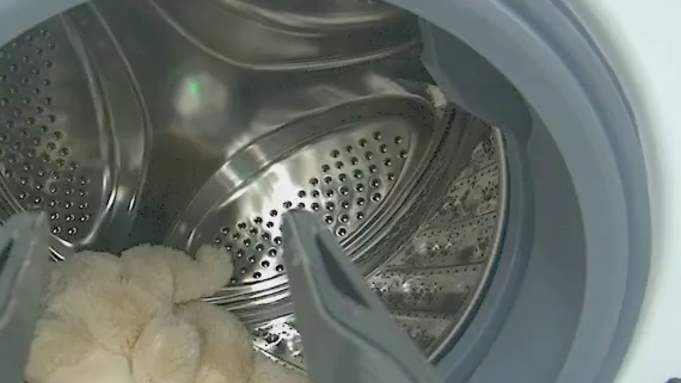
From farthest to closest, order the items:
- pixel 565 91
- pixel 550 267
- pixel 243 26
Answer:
1. pixel 243 26
2. pixel 550 267
3. pixel 565 91

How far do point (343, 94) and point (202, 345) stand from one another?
29.4cm

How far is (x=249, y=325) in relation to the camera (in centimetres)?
53.1

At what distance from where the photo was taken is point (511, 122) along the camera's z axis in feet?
0.867

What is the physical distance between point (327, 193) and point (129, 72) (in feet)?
0.809

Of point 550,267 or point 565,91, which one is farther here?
point 550,267

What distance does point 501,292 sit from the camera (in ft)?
1.013

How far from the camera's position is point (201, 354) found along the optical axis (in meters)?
0.447

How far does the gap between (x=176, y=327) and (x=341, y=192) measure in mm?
275

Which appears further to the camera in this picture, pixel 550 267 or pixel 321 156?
pixel 321 156

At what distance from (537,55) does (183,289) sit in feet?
1.126

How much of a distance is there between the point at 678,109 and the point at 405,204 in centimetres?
43.4

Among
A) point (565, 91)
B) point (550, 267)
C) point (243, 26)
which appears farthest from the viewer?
point (243, 26)

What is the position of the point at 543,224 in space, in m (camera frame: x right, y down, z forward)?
(0.081, 0.014, 0.273)

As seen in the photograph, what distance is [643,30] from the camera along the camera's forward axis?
22.4 cm

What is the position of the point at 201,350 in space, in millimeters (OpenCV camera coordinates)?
(-110, 126, 449)

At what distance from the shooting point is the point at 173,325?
0.423 meters

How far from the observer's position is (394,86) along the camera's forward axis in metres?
0.626

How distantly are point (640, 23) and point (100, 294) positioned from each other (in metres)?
0.361

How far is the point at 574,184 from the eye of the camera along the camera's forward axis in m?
0.240

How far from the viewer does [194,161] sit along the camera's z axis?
0.592 meters

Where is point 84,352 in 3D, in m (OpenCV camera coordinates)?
(-0.181, 0.117, 0.387)
